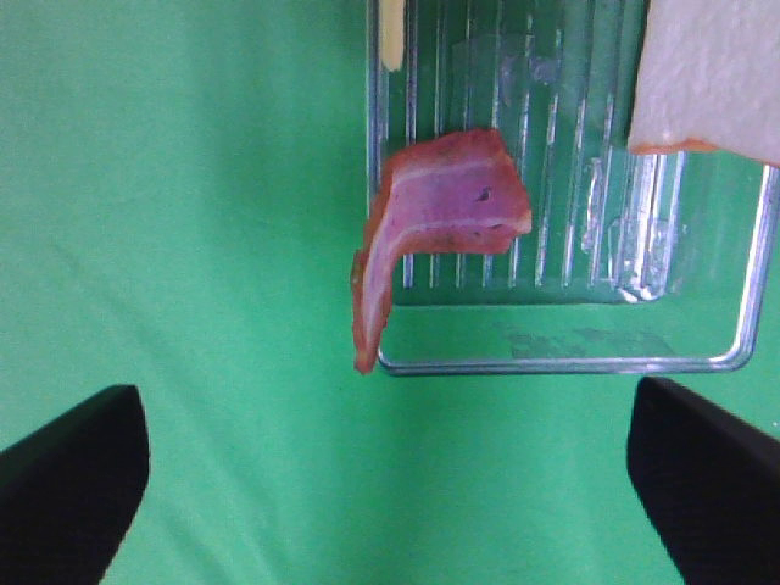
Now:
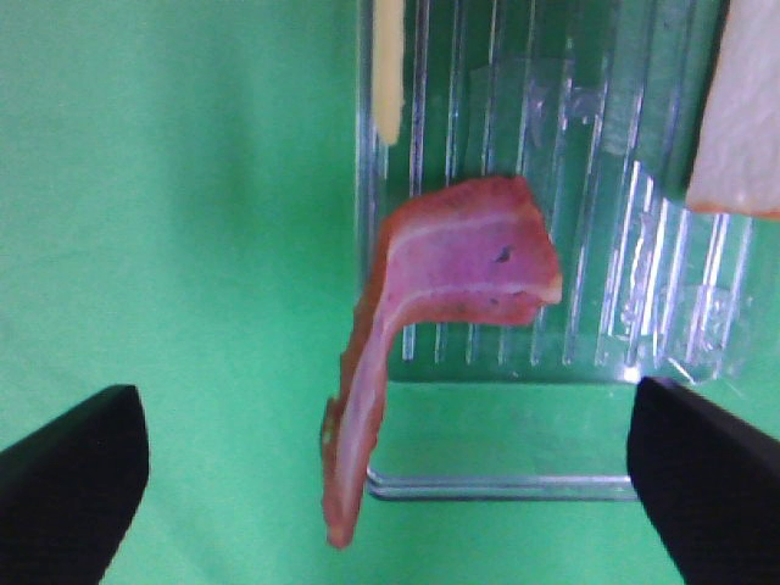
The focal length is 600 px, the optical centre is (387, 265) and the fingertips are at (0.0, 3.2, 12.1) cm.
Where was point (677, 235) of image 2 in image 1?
[623, 177]
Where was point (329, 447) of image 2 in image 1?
[357, 286]
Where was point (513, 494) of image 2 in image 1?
[496, 370]
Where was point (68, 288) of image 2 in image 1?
[127, 230]
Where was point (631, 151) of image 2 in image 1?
[582, 108]
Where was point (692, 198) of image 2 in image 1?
[632, 142]
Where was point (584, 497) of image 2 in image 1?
[551, 371]
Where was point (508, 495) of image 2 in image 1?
[492, 371]
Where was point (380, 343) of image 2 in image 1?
[387, 253]
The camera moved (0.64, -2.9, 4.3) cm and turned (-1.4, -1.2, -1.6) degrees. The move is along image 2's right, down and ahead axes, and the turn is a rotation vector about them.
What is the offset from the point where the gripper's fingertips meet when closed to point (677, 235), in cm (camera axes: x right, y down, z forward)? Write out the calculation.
Same point in image 1: (623, 177)
Lens distortion: small
Corrected for the turn = (623, 177) rotated by (1.4, 1.2, 1.6) degrees = (641, 168)
Parallax in y = 168 - 235 = -67 px
Pixels from centre = 168 - 265 = -97 px
Depth = (focal length * move down - pixels from centre * move ahead) / parallax = (600 * (-2.9) - (-97) * 4.3) / (-67) = (-1740 - (-417.1)) / (-67) = -1322.9 / (-67) = 19.7 cm
Right of the camera = (x - centre x) * depth / focal length = (677 - 387) * 19.7 / 600 = 9.5 cm
Down from the camera = (y - centre y) * depth / focal length = (235 - 265) * 19.7 / 600 = -1.0 cm
From the fingertips = (right, down, depth) - fingertips = (9.5, -1.0, 19.7) - (0.0, 3.2, 12.1) = (9.5, -4.2, 7.6) cm
Between the fingers? no
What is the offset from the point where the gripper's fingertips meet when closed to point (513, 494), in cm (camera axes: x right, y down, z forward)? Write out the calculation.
Same point in image 1: (496, 370)
Lens distortion: small
Corrected for the turn = (496, 370) rotated by (1.4, 1.2, 1.6) degrees = (506, 359)
Parallax in y = 359 - 494 = -135 px
Pixels from centre = 359 - 265 = 94 px
Depth = (focal length * move down - pixels from centre * move ahead) / parallax = (600 * (-2.9) - 94 * 4.3) / (-135) = (-1740 - 404.2) / (-135) = -2144.2 / (-135) = 15.9 cm
Right of the camera = (x - centre x) * depth / focal length = (513 - 387) * 15.9 / 600 = 3.3 cm
Down from the camera = (y - centre y) * depth / focal length = (494 - 265) * 15.9 / 600 = 6.1 cm
From the fingertips = (right, down, depth) - fingertips = (3.3, 6.1, 15.9) - (0.0, 3.2, 12.1) = (3.3, 2.9, 3.8) cm
Between the fingers? no
